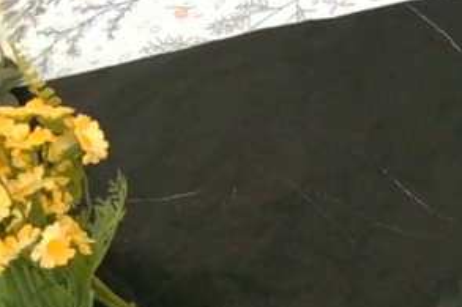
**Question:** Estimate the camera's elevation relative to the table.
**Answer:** 349 mm

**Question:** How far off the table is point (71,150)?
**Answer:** 101 mm

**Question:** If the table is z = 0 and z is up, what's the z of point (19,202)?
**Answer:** 110 mm

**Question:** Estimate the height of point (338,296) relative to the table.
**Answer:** 0 mm

